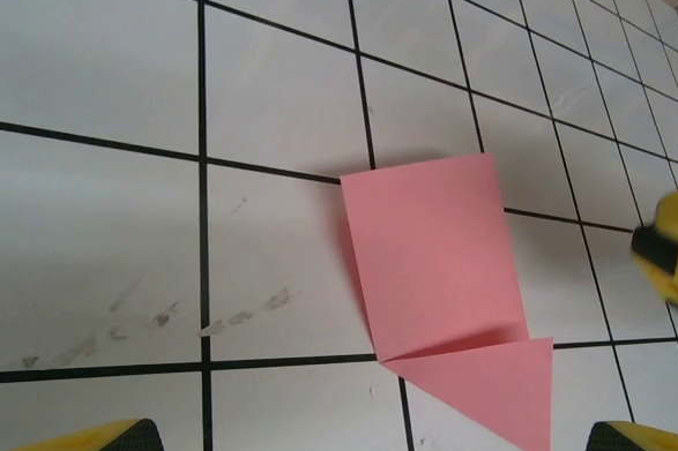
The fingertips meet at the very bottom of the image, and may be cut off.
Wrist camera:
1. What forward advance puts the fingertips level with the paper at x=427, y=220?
About 165 millimetres.
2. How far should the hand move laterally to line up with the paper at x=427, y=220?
Right by 30 millimetres.
